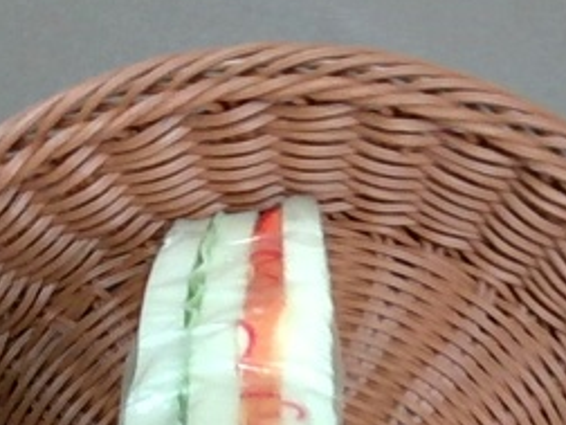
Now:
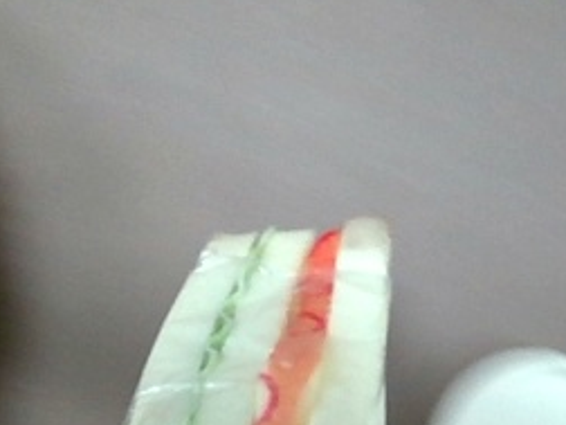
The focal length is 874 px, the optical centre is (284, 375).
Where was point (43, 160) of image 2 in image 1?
out of view
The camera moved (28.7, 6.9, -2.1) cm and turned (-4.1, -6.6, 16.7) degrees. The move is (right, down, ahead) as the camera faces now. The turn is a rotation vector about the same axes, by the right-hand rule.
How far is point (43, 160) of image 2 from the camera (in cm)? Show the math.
In image 1: out of view, so can't triangulate
Estimated depth ≈ 29.9 cm
